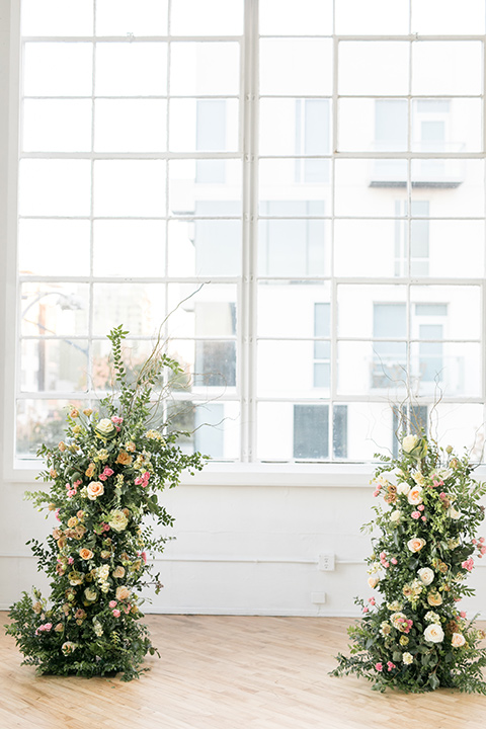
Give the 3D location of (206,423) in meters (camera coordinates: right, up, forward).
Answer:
(-0.23, -0.36, 4.82)

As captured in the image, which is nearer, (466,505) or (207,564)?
(466,505)

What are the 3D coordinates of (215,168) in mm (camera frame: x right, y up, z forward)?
(-174, 1226, 4918)

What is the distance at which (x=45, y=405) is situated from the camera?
4879mm

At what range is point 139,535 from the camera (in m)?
3.61

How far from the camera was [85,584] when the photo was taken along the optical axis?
354 centimetres

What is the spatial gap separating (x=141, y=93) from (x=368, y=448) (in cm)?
263

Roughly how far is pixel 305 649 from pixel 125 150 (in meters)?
3.13

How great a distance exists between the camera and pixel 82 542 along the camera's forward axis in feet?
11.4

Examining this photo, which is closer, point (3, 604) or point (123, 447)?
point (123, 447)

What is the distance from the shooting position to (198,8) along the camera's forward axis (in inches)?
194

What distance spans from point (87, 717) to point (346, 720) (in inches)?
39.3

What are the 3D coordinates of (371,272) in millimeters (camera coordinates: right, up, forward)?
(796, 570, 4887)

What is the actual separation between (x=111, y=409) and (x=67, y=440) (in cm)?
138

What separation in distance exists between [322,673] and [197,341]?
212cm

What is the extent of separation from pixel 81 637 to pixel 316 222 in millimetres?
2789

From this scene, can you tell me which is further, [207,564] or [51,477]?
[207,564]

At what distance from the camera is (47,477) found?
3555 mm

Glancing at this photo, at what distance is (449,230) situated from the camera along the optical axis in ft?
16.0

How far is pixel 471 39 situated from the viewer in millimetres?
4844

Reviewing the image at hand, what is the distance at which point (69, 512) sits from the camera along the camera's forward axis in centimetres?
352
